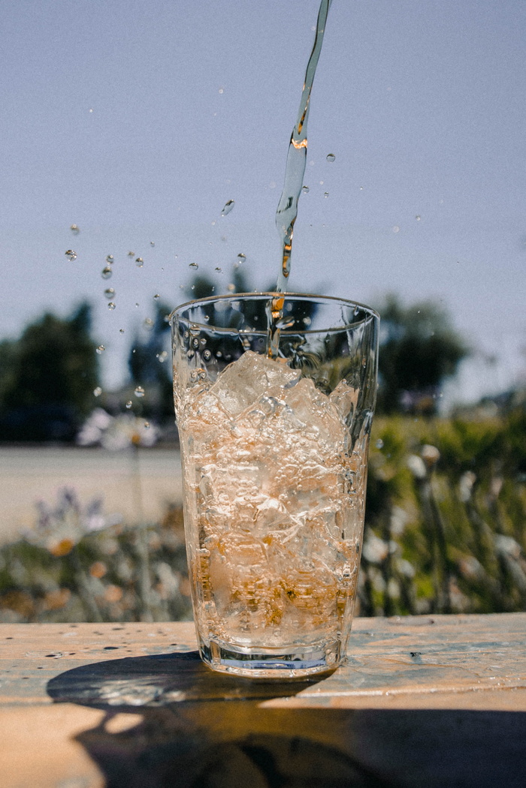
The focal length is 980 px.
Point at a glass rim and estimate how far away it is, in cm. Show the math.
Pixel: (271, 295)
Opposite edges: (175, 308), (379, 314)
Span in pixels = √((379 − 175)² + (314 − 308)²) = 204 px
True span ≈ 8.4 cm
Depth = focal length × true span / span in pixels = 980 × 8.4 / 204 = 40.4 cm
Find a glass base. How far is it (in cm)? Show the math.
Pixel: (272, 660)
Opposite edges: (201, 657), (340, 660)
Span in pixels = √((340 − 201)² + (660 − 657)²) = 139 px
True span ≈ 5.3 cm
Depth = focal length × true span / span in pixels = 980 × 5.3 / 139 = 37.4 cm
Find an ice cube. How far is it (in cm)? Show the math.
Pixel: (251, 380)
Opposite edges: (214, 395), (296, 369)
Span in pixels = √((296 − 214)² + (395 − 369)²) = 86 px
True span ≈ 3.4 cm
Depth = focal length × true span / span in pixels = 980 × 3.4 / 86 = 38.7 cm
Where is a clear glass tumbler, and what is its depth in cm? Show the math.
Pixel: (273, 473)
Opposite edges: (273, 293), (273, 675)
Span in pixels = 675 − 293 = 382 px
True span ≈ 15.2 cm
Depth = focal length × true span / span in pixels = 980 × 15.2 / 382 = 39.0 cm
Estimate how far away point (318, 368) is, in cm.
40.0
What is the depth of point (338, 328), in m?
0.405
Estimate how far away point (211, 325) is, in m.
0.403
